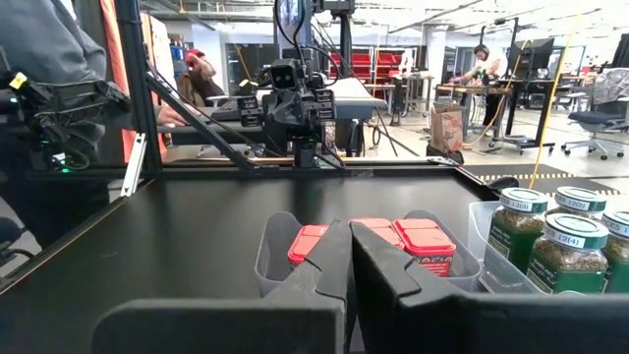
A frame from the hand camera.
I want to know how far the spot at x=539, y=98 is from the camera. A rough figure will do.

Seen from the camera, the spot at x=539, y=98 lies at a depth of 442 centimeters.

What depth would a depth sensor at the camera report for the spot at x=543, y=73? A rough figure will do.

From the look of it, the spot at x=543, y=73 is 398 centimeters from the camera.

Checking: how far is the spot at x=539, y=98 from the spot at x=494, y=49? A rough figure will do.

Between the spot at x=539, y=98 and the spot at x=494, y=49, the distance is 93 centimeters.

hey which is further back, the spot at x=85, y=249 or the spot at x=457, y=175

Between the spot at x=457, y=175 and the spot at x=85, y=249, the one that lies farther from the camera is the spot at x=457, y=175.

Depth of the spot at x=421, y=111 minus depth of the spot at x=367, y=277? A rough figure will do.

Taking the spot at x=367, y=277 as the reference, the spot at x=421, y=111 is farther away by 468 centimeters.

Distance of the spot at x=494, y=49 from the lens? A rough figure will do.

The z-distance from the camera to the spot at x=494, y=49 is 458 centimeters.

